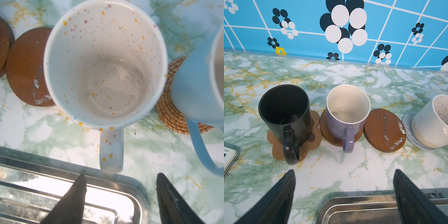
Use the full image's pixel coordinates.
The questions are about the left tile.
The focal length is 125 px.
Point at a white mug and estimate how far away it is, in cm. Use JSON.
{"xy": [106, 64], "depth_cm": 17.5}
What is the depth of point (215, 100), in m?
0.080
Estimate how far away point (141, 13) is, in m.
0.090
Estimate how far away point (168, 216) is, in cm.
7.4
